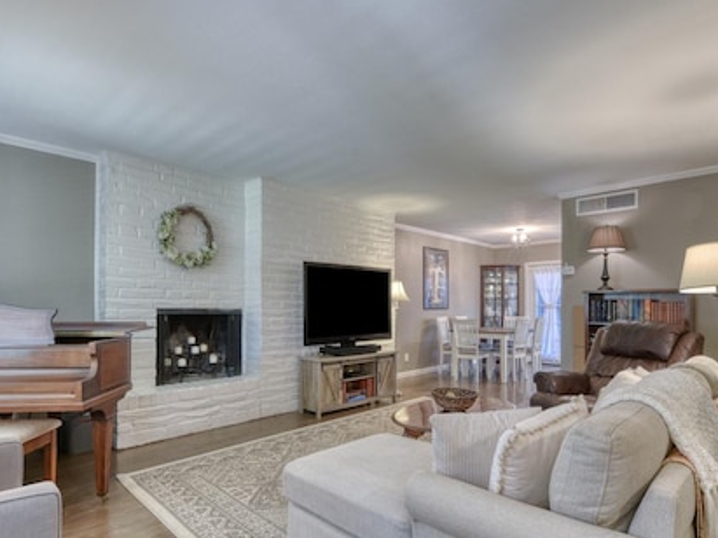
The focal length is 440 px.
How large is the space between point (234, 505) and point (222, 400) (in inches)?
66.4

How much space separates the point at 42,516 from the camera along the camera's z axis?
49.5 inches

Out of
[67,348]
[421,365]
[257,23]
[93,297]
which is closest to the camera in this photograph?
[257,23]

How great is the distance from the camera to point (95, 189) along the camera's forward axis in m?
3.83

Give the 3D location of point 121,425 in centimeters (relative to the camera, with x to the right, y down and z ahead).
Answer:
(-186, 124, 348)

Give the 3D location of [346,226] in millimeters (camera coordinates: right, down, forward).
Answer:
(-130, -476, 5253)

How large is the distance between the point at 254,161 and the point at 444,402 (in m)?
2.56

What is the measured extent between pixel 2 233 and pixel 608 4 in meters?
4.03

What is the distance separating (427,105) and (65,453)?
11.9ft

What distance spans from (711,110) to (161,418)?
4.57m

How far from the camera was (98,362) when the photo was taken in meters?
2.53

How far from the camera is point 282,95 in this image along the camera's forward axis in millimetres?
2725

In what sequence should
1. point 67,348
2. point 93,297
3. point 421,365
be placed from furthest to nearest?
point 421,365, point 93,297, point 67,348

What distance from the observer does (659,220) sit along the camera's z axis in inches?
168

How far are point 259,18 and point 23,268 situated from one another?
109 inches

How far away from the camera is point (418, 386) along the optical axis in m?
6.10

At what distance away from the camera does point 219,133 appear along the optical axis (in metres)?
3.35

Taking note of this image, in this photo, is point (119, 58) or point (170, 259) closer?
point (119, 58)

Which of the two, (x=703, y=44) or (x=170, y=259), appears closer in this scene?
(x=703, y=44)

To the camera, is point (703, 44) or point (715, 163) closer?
point (703, 44)

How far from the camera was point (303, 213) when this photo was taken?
4832mm

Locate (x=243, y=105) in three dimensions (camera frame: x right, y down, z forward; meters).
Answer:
(-0.71, -1.01, 2.88)

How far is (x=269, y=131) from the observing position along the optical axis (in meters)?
3.28
